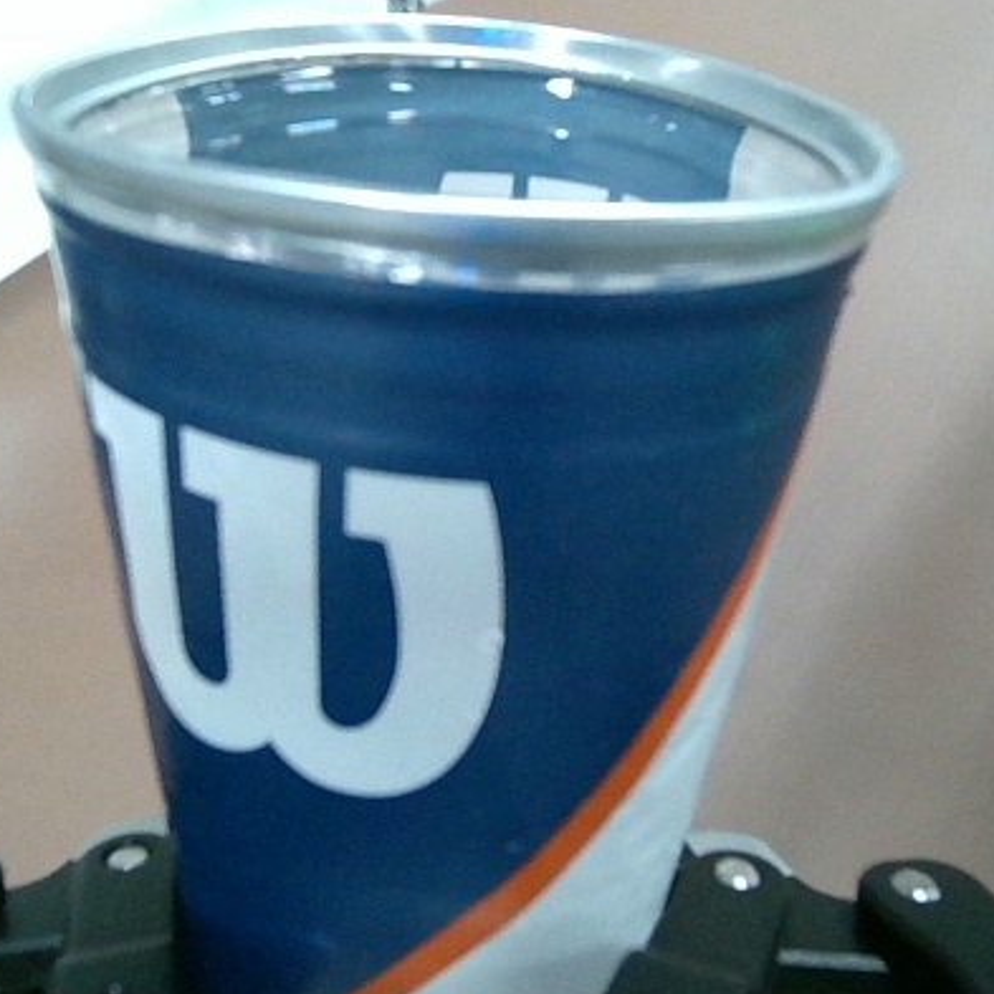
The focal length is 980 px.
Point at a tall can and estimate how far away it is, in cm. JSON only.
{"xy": [451, 307], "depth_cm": 6.7}
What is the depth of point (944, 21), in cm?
61.1
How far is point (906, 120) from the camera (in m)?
0.549
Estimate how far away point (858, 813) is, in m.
0.322
